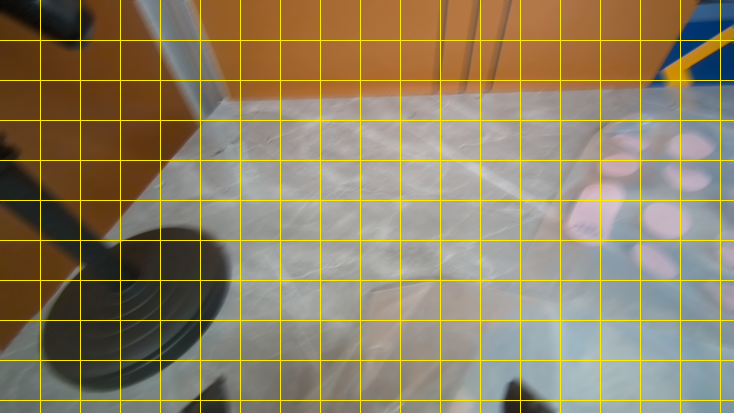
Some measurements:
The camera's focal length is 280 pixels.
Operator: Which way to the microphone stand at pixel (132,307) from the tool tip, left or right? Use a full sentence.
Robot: To grasp the microphone stand at pixel (132,307), the jaws have to slide left.
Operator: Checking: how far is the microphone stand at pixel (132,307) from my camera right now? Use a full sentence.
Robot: The image puts the microphone stand at pixel (132,307) at a depth of 18.4 cm.
